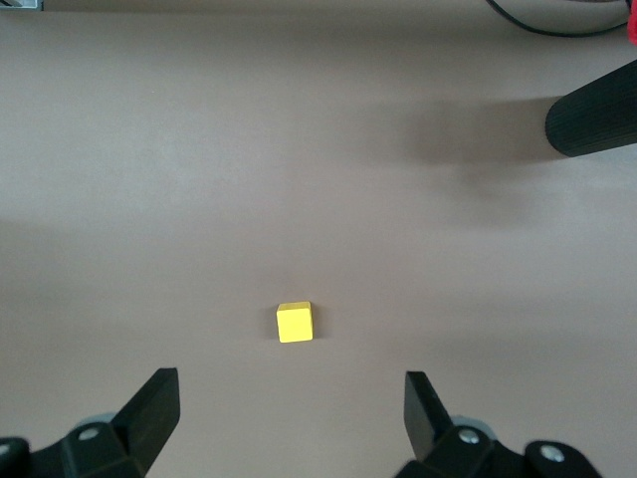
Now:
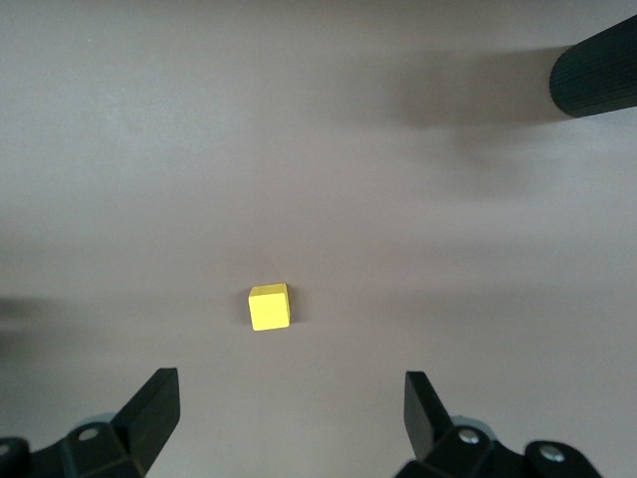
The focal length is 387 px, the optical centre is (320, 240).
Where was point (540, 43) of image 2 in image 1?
[535, 93]
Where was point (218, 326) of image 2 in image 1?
[247, 339]
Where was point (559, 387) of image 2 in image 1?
[570, 410]
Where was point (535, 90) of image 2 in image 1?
[533, 133]
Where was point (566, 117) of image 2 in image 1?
[562, 156]
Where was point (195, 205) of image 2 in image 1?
[232, 230]
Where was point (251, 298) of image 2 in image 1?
[278, 312]
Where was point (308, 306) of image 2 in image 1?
[329, 323]
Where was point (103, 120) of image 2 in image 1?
[158, 156]
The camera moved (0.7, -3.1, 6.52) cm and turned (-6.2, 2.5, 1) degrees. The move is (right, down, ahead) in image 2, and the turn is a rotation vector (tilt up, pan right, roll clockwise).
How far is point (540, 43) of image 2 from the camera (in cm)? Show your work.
Same point in image 1: (535, 93)
Lens distortion: small
Corrected for the turn = (535, 93) rotated by (6.2, -2.5, -1) degrees = (520, 43)
Shift in x = 520 - 540 = -20 px
Pixels from centre = 520 - 320 = 200 px
Depth = (focal length · move right - pixels from centre · move ahead) / shift = (387 · 0.7 - 200 · 6.52) / (-20) = (270.9 - 1304) / (-20) = -1033.1 / (-20) = 51.7 cm
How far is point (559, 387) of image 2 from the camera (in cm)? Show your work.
Same point in image 1: (570, 410)
Lens distortion: small
Corrected for the turn = (570, 410) rotated by (6.2, -2.5, -1) degrees = (540, 355)
Shift in y = 355 - 387 = -32 px
Pixels from centre = 355 - 240 = 115 px
Depth = (focal length · move down - pixels from centre · move ahead) / shift = (387 · (-3.1) - 115 · 6.52) / (-32) = (-1199.7 - 749.8) / (-32) = -1949.5 / (-32) = 60.9 cm
